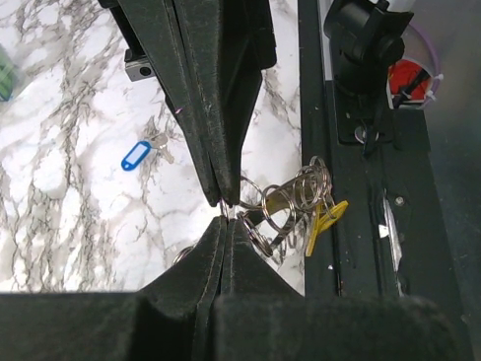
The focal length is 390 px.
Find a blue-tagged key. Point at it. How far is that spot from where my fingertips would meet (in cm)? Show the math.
Where the fingertips would meet: at (228, 227), depth ≈ 14.9 cm
Blue-tagged key: at (142, 148), depth ≈ 51.8 cm
Ahead = object depth − fingertip depth = 51.8 − 14.9 = 36.9 cm
Right of the fingertips ≈ -13.1 cm
Down from the fingertips ≈ -5.9 cm
Distance = √(ahead² + right² + down²) = √(36.9² + (-13.1)² + (-5.9)²) = 39.6 cm
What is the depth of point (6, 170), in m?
0.521
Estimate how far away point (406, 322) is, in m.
0.032
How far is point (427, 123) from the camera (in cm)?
50.6
